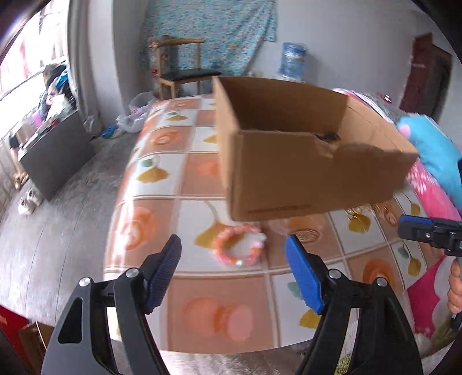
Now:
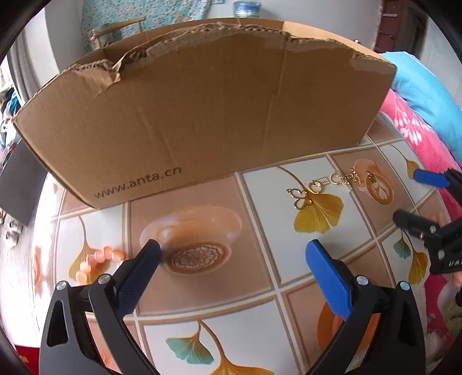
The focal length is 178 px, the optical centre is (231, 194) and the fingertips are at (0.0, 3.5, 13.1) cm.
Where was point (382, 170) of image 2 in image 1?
[393, 207]
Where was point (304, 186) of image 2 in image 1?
[352, 209]
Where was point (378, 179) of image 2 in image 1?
[391, 212]
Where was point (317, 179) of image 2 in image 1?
[358, 207]
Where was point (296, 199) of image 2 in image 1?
[349, 214]
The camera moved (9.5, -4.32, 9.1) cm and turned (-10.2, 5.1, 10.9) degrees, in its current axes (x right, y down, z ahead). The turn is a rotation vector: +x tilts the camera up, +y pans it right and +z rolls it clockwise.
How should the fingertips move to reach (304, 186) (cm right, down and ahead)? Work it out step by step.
Match in image 1: (352, 209)
Lens distortion: too large to triangulate
Estimated depth ≈ 13.7 cm
Right of the camera ≈ 6.0 cm
Down from the camera ≈ -0.7 cm
Offset = (right, down, depth) − fingertips = (6.0, -0.7, 13.7) − (0.0, 3.5, 13.1) = (6.0, -4.2, 0.6) cm
Is that point where the fingertips would close? no
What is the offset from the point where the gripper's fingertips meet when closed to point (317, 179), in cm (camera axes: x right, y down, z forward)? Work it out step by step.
Match in image 1: (358, 207)
Lens distortion: too large to triangulate
Estimated depth ≈ 14.0 cm
Right of the camera ≈ 7.4 cm
Down from the camera ≈ -1.3 cm
Offset = (right, down, depth) − fingertips = (7.4, -1.3, 14.0) − (0.0, 3.5, 13.1) = (7.4, -4.8, 0.9) cm
Is that point where the fingertips would close? no
